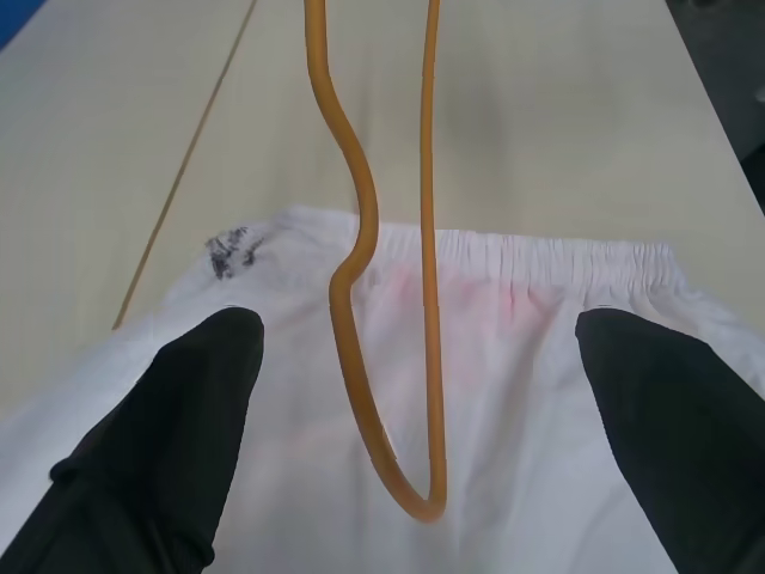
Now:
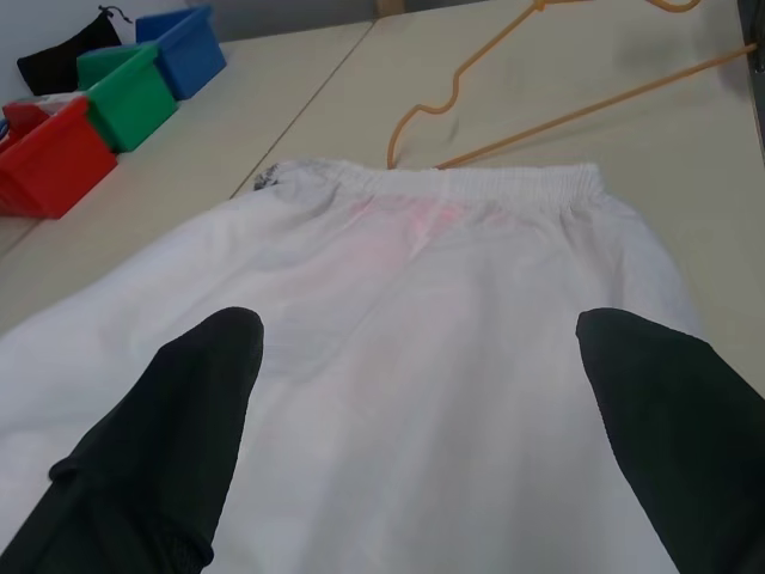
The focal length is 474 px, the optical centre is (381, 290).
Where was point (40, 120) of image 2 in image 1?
out of view
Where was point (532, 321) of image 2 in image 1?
hidden
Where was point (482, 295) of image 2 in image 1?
[594, 426]
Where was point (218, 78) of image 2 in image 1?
[31, 23]
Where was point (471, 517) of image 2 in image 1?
out of view
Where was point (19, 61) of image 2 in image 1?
out of view
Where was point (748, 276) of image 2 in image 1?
out of view
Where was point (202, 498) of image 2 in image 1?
on the gripper
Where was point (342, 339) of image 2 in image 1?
[459, 524]
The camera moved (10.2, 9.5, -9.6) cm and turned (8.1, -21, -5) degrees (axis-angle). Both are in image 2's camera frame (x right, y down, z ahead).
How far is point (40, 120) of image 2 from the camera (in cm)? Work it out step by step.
Match in image 1: out of view, so can't triangulate
Depth: about 52.6 cm
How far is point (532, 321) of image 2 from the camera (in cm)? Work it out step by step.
Match in image 1: hidden, so can't triangulate
Depth: about 23.2 cm
